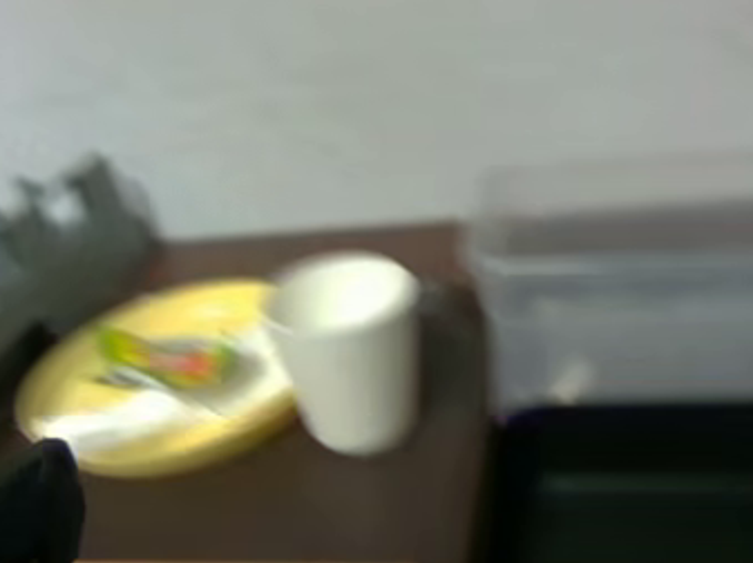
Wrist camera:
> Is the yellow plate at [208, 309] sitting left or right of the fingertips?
Left
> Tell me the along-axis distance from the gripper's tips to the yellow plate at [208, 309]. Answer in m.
0.375 metres
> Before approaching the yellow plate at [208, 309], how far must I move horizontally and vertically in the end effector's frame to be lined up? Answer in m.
Left by 0.159 metres and down by 0.185 metres
